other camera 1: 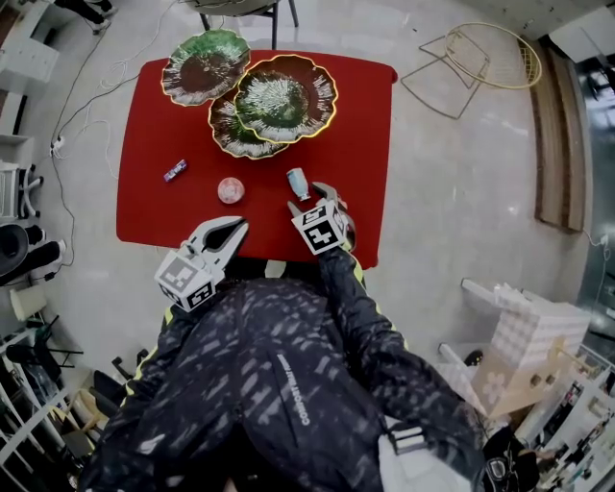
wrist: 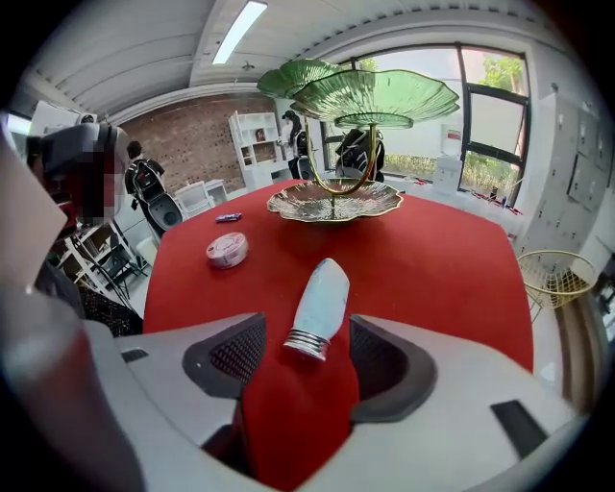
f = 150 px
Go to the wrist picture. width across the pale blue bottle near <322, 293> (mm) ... 38
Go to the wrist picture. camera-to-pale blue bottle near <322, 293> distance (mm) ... 113
